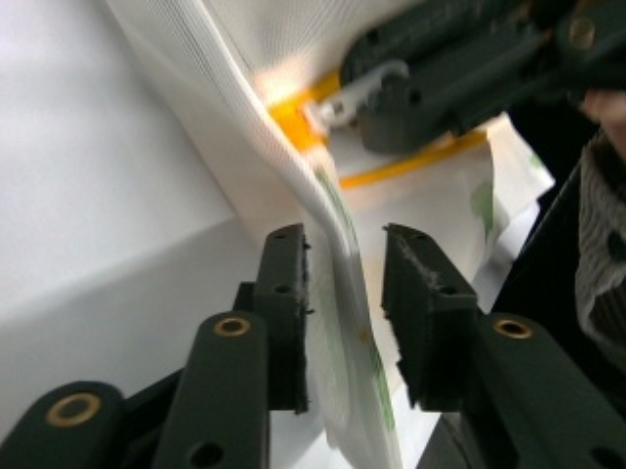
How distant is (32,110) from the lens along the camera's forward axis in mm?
113

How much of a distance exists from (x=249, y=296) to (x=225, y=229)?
0.068 metres

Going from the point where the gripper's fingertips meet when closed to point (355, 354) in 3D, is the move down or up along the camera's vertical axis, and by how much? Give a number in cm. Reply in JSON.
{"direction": "down", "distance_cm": 2.4}

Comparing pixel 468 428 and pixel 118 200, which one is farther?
pixel 118 200

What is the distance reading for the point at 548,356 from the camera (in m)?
0.065

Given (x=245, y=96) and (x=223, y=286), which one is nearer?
(x=245, y=96)

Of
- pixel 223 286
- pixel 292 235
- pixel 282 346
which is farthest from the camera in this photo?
pixel 223 286

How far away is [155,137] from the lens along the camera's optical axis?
14.0 centimetres

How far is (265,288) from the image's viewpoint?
79 mm

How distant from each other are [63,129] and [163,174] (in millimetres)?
31

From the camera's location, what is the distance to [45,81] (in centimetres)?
11.9

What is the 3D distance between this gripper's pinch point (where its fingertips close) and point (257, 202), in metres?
0.051

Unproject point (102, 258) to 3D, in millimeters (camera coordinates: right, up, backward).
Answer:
(-58, -7, -116)

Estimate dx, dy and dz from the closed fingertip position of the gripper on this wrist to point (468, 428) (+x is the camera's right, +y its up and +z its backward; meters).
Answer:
(0.018, -0.025, 0.042)

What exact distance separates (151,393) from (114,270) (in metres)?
0.062

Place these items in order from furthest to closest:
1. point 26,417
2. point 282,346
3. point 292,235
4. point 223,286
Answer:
point 223,286 → point 292,235 → point 282,346 → point 26,417

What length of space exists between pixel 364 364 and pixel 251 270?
2.35 inches

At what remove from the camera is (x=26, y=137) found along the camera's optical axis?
0.110 meters

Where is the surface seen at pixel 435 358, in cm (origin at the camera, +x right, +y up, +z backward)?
(2.3, -2.3, -7.9)

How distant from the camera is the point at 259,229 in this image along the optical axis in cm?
15.7

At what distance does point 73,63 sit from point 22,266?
6.5 cm

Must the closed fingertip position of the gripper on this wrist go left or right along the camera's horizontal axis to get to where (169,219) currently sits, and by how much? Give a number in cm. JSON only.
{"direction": "left", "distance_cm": 5.4}

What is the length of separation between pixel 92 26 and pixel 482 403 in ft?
0.498

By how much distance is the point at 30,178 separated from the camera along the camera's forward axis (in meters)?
0.108

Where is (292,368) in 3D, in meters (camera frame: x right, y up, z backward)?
(-0.004, -0.024, -0.076)

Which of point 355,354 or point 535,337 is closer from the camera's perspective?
point 535,337

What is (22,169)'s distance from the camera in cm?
10.7
